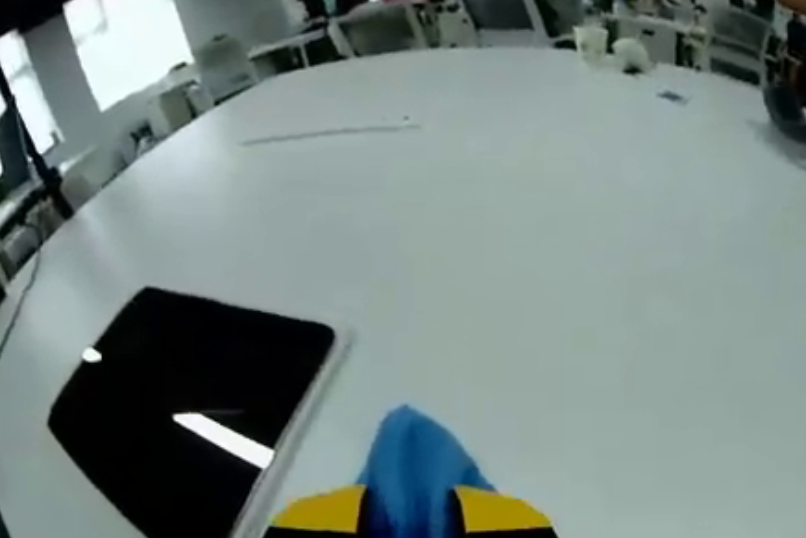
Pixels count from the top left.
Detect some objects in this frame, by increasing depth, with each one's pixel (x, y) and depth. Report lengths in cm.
white cup: [590, 39]; 52.9 cm
office chair: [392, 26]; 154.6 cm
office chair: [224, 69]; 278.6 cm
office chair: [170, 110]; 345.6 cm

